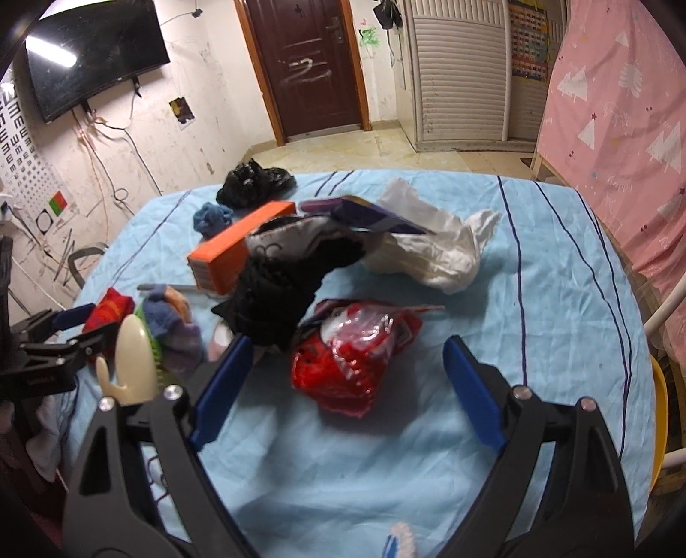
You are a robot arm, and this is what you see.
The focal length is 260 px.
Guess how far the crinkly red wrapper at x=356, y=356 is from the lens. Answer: 3.8 inches
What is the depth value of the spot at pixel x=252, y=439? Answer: 4.2 inches
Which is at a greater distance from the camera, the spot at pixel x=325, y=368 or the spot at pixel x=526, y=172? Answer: the spot at pixel x=526, y=172
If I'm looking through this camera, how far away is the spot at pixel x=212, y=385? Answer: 2.9 inches
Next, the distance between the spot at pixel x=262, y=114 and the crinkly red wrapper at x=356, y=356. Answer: 102.4 inches
